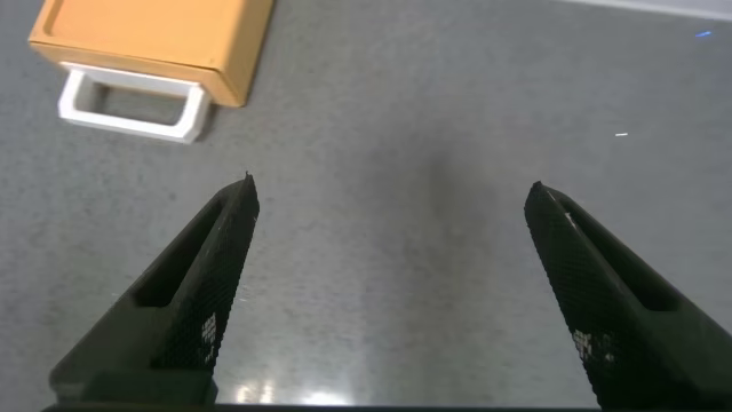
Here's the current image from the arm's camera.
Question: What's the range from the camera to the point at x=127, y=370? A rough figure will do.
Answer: The depth is 6 cm.

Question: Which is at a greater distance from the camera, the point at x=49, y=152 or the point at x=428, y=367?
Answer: My answer is the point at x=49, y=152.

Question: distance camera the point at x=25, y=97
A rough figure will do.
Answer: 43 cm.

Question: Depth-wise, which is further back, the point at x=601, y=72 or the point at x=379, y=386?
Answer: The point at x=601, y=72 lies farther out.

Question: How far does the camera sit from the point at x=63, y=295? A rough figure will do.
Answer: The point at x=63, y=295 sits about 38 cm away.

